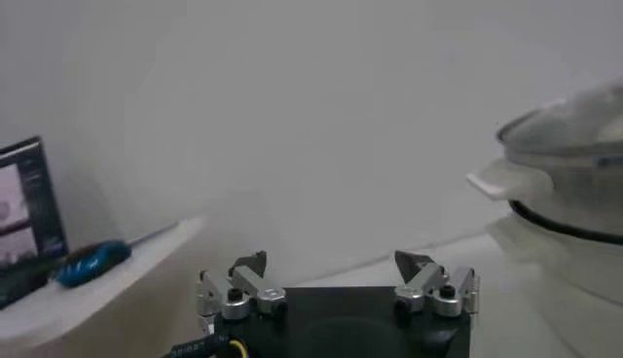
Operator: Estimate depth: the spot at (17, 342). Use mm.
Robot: approximately 275 millimetres
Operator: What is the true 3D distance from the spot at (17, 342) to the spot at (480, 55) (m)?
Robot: approximately 0.71 metres
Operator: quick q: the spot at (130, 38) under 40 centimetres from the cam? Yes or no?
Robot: no
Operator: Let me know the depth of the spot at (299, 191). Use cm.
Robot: approximately 66 centimetres
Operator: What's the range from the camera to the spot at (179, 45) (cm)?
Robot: approximately 65 centimetres
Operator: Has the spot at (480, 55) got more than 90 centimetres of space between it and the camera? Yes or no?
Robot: no
